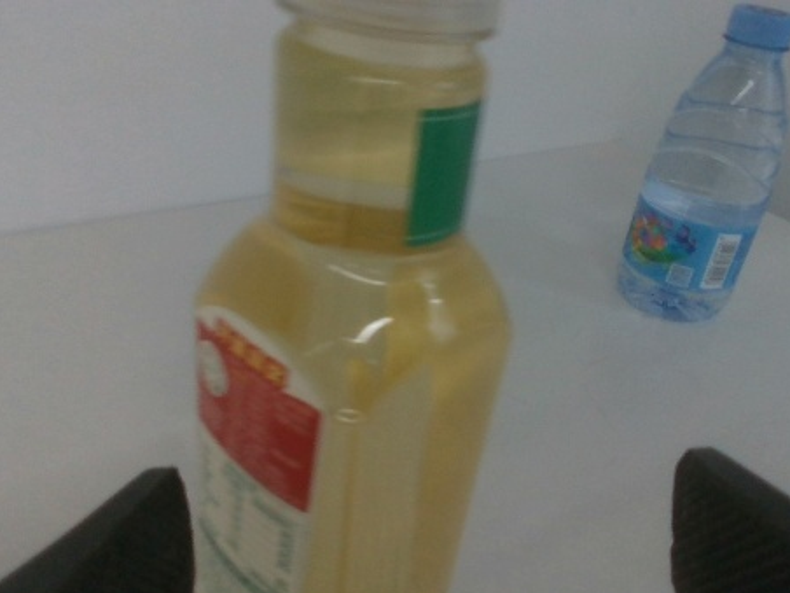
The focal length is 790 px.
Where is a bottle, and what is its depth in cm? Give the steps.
Location: (713, 165)
Edge pixels: (660, 143), (772, 181)
Apparent span = sqrt((772 - 660)^2 + (181 - 143)^2) = 118 px
True span ≈ 5.9 cm
Distance from the camera = focal length * true span / apparent span = 790 * 5.9 / 118 = 39.5 cm
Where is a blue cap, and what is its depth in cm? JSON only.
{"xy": [761, 25], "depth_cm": 38.0}
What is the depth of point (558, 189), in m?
0.655
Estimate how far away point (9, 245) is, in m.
0.440
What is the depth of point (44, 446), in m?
0.325
